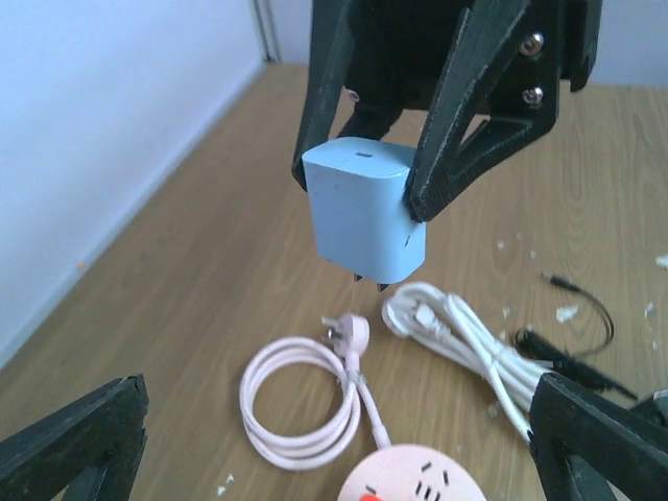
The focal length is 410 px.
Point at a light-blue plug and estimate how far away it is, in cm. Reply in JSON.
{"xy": [365, 215], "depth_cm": 13.4}
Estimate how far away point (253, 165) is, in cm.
55.4
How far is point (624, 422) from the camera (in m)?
0.070
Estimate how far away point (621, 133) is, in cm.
51.5
